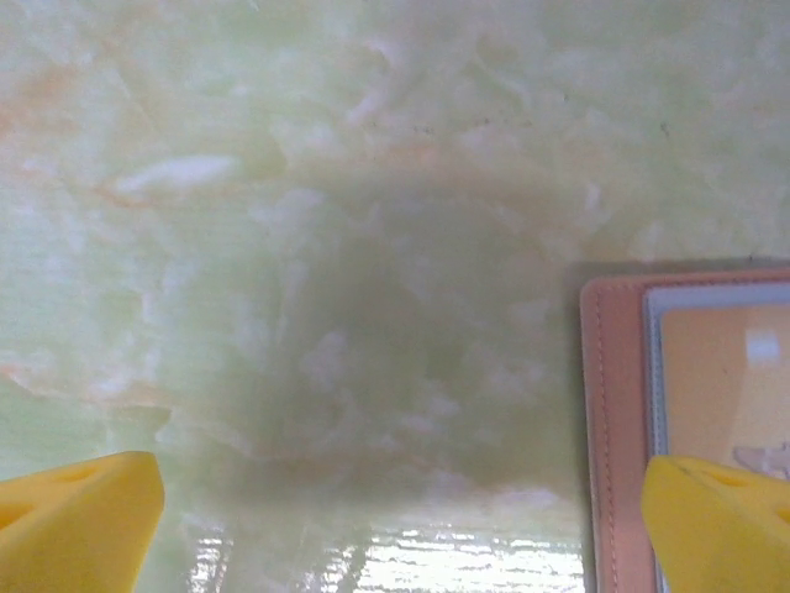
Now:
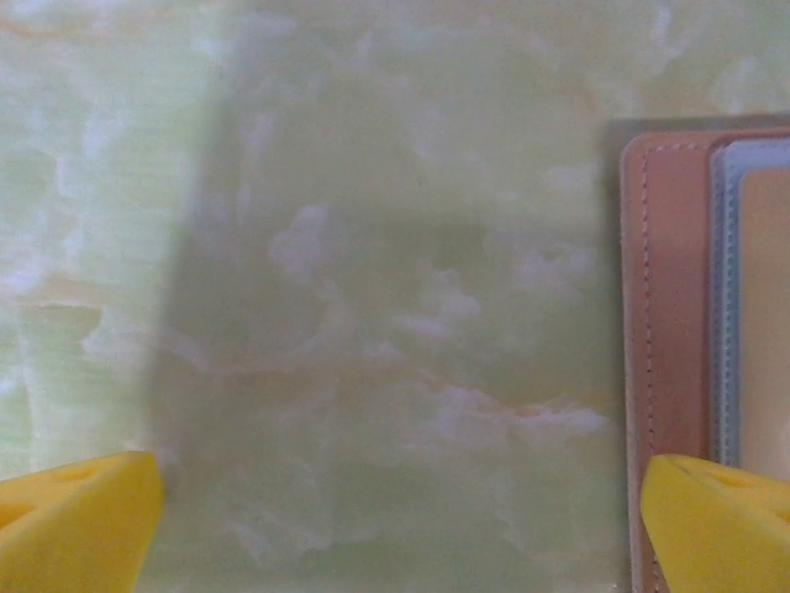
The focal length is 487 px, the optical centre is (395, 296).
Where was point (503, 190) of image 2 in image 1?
[476, 320]
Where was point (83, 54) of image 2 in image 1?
[166, 219]
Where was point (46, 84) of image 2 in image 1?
[138, 241]
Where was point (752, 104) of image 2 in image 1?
[661, 256]
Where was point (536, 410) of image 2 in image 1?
[503, 488]
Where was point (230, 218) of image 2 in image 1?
[271, 340]
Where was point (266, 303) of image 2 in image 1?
[297, 405]
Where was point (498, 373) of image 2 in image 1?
[473, 460]
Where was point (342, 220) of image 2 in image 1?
[356, 342]
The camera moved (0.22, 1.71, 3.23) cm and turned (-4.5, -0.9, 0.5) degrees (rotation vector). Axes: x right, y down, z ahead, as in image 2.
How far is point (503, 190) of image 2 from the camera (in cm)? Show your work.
Same point in image 1: (476, 320)
Lens distortion: small
Without the rotation = (476, 320) rotated by (4.5, 0.9, -0.5) degrees = (484, 281)
Parallax in y = 281 - 190 = 91 px
Pixels from centre = 281 - 296 = -15 px
Depth = (focal length * move down - pixels from centre * move ahead) / parallax = (487 * 1.71 - (-15) * 3.23) / 91 = (832.77 - (-48.45)) / 91 = 881.22 / 91 = 9.7 cm
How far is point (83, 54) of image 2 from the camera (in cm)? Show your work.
Same point in image 1: (166, 219)
Lens distortion: small
Without the rotation = (166, 219) rotated by (4.5, 0.9, -0.5) degrees = (171, 182)
Parallax in y = 182 - 54 = 128 px
Pixels from centre = 182 - 296 = -114 px
Depth = (focal length * move down - pixels from centre * move ahead) / parallax = (487 * 1.71 - (-114) * 3.23) / 128 = (832.77 - (-368.22)) / 128 = 1200.99 / 128 = 9.4 cm
